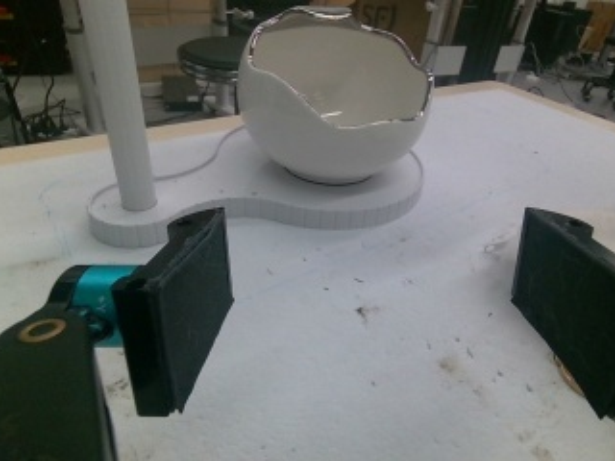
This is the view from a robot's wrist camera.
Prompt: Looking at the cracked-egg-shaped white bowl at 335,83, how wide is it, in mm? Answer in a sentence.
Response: The estimated width of the cracked-egg-shaped white bowl at 335,83 is 126 millimetres.

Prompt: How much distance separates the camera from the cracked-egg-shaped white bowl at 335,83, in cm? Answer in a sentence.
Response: The cracked-egg-shaped white bowl at 335,83 lies at roughly 34.4 centimetres from the camera.

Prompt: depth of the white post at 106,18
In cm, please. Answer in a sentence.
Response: The distance between the lens and the white post at 106,18 is 19.7 centimetres.

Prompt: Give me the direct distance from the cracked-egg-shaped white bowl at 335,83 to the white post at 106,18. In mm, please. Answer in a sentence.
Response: distance from the cracked-egg-shaped white bowl at 335,83 to the white post at 106,18 is roughly 183 millimetres

